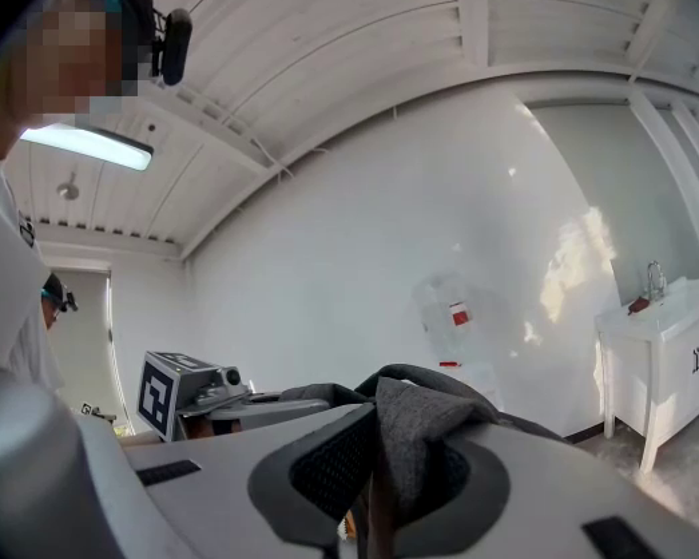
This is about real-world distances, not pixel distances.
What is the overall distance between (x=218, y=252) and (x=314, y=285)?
1499 mm

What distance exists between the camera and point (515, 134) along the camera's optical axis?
0.97 metres

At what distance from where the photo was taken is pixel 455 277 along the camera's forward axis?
2.890 ft

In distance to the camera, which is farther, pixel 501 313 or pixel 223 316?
pixel 223 316

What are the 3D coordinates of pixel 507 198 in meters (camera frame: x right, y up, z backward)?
(0.932, 0.527, -0.977)

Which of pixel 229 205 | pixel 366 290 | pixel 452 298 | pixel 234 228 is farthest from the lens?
pixel 234 228

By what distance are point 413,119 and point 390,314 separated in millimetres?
1494

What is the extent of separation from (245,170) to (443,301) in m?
2.01

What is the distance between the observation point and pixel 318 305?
1475 millimetres

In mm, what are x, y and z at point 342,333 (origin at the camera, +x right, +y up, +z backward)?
(-51, -368, -1354)

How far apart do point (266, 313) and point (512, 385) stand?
1894 mm

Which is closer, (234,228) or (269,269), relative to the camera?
(269,269)

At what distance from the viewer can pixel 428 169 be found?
1232 millimetres

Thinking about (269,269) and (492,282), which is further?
(269,269)

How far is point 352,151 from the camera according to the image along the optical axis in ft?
5.02

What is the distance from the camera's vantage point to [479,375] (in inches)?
27.07

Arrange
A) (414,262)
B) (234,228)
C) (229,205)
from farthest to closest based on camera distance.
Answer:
(234,228)
(229,205)
(414,262)

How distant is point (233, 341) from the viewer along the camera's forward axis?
191.9cm

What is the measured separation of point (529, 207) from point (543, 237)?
200mm

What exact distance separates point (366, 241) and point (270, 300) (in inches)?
37.96

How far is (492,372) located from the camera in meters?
0.67

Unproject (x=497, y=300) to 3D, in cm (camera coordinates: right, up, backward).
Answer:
(82.4, -10.1, -94.0)

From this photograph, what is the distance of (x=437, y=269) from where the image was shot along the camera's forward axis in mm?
1126
